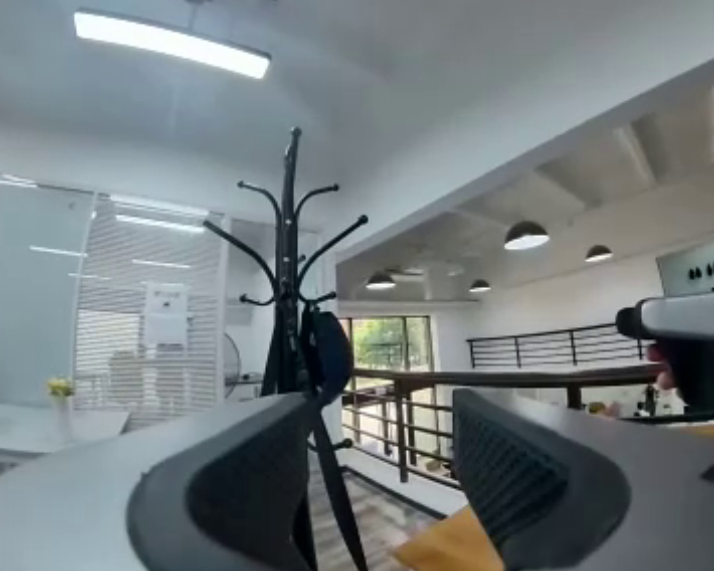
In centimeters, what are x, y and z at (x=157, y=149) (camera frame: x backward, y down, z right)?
(-229.8, -114.7, -179.7)

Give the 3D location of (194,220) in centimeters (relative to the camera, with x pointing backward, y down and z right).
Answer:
(-243.3, -53.1, -140.9)

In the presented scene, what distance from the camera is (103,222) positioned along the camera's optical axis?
79.50 inches

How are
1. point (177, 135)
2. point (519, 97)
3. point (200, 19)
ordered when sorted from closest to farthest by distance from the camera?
point (519, 97) → point (200, 19) → point (177, 135)

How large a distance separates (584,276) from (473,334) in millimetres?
2955

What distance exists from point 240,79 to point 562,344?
758.4 centimetres

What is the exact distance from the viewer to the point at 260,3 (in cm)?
174.1

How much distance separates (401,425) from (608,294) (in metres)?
5.706

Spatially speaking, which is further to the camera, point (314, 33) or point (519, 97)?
point (314, 33)

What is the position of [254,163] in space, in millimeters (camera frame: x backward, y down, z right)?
(-2797, -1182, -1036)

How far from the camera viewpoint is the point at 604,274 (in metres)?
5.316

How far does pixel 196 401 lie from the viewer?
230.0 cm

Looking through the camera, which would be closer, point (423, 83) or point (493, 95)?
point (493, 95)

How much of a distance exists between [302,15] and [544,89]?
196.0 centimetres

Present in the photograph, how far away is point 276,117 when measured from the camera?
2.688 m

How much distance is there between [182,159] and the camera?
2.418 m

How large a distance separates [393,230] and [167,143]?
218.5 cm

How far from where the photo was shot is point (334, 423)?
9.275ft

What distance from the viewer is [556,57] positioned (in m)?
1.208

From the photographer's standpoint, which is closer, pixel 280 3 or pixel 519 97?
pixel 519 97

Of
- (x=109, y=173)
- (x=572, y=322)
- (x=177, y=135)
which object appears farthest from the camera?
(x=572, y=322)

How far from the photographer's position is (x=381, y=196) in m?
2.564

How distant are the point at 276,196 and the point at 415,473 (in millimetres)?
2903
